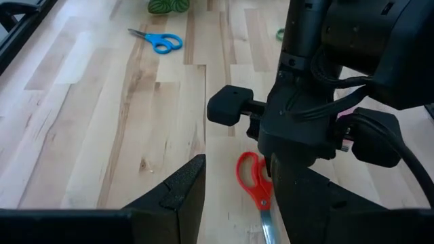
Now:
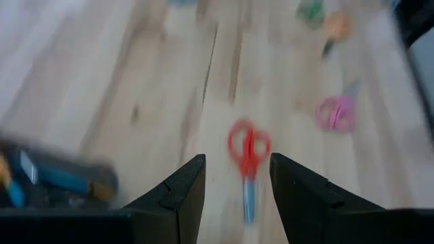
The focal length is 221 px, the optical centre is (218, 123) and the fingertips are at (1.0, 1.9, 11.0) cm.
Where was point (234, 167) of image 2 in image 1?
[249, 198]
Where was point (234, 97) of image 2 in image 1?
[233, 129]
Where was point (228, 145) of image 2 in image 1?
[237, 178]
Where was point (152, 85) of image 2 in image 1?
[154, 133]
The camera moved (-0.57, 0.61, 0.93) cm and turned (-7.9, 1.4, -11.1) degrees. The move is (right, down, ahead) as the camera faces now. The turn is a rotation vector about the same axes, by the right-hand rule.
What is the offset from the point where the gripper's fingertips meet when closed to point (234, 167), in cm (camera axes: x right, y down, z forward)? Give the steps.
In image 1: (249, 198)
Lens distortion: small
With the camera's turn undone = (249, 198) rotated by (7.9, -1.4, 11.1) degrees = (231, 169)
Parallax in x = 231 - 234 = -3 px, too small to triangulate
Depth: about 27.0 cm
Right of the camera = (x - centre x) * depth / focal length = (234 - 218) * 27.0 / 221 = 2.0 cm
Down from the camera = (y - centre y) * depth / focal length = (167 - 123) * 27.0 / 221 = 5.4 cm
Offset = (right, down, depth) - fingertips = (2.0, 5.4, 27.0) - (1.0, 1.9, 11.0) = (1.0, 3.5, 16.0) cm
Between the fingers? no
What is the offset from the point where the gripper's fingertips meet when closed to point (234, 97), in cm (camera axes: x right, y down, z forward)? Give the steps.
In image 1: (233, 129)
Lens distortion: small
With the camera's turn undone = (233, 129) rotated by (7.9, -1.4, 11.1) degrees = (229, 101)
Parallax in x = 229 - 234 = -5 px, too small to triangulate
Depth: about 31.7 cm
Right of the camera = (x - centre x) * depth / focal length = (234 - 218) * 31.7 / 221 = 2.3 cm
Down from the camera = (y - centre y) * depth / focal length = (97 - 123) * 31.7 / 221 = -3.7 cm
Offset = (right, down, depth) - fingertips = (2.3, -3.7, 31.7) - (1.0, 1.9, 11.0) = (1.3, -5.6, 20.7) cm
Between the fingers? no
